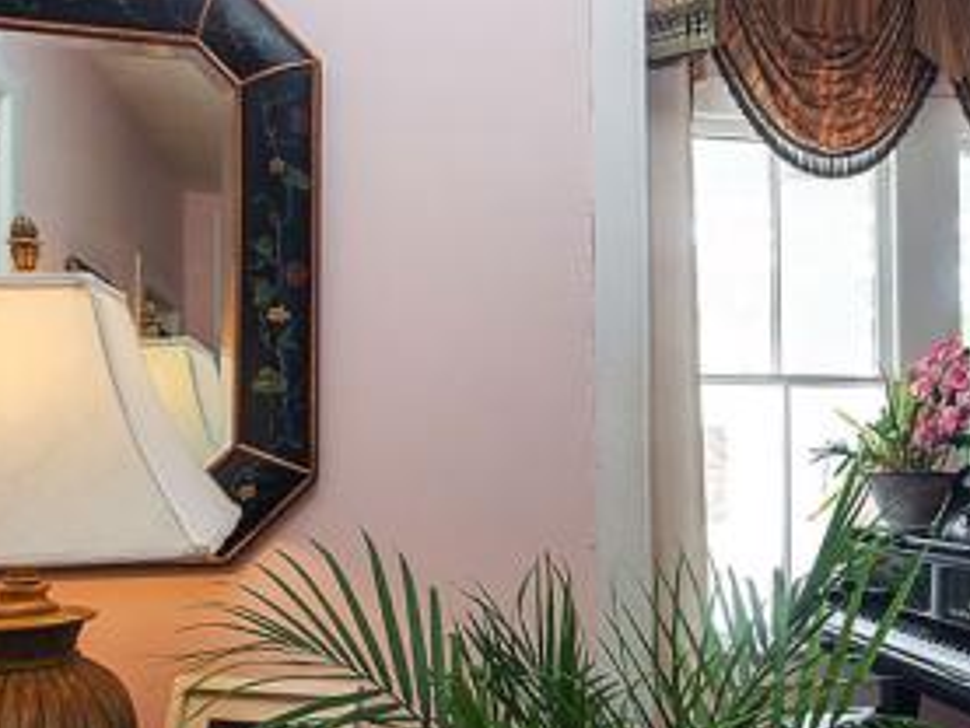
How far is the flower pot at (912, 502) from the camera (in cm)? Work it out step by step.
Endpoints: (867, 482), (957, 482)
Real size ≈ 24.9 cm
Apparent size = 957 − 867 = 90 px
Focal length ≈ 1070 px
Distance from the camera = focal length × real size ÷ apparent size = 1070 × 24.9 ÷ 90 = 296.0 cm
